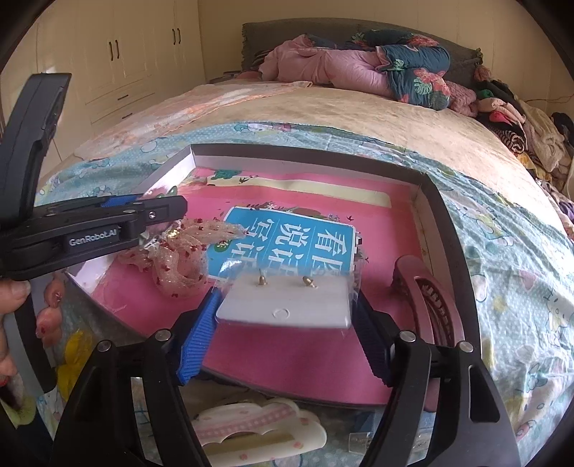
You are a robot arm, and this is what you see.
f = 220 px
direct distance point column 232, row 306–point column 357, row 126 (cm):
43.6
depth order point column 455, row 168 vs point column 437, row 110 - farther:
point column 437, row 110
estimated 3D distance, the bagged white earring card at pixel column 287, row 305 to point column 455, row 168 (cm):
41.4
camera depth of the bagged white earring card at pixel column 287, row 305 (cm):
9.9
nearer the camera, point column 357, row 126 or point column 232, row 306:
point column 232, row 306
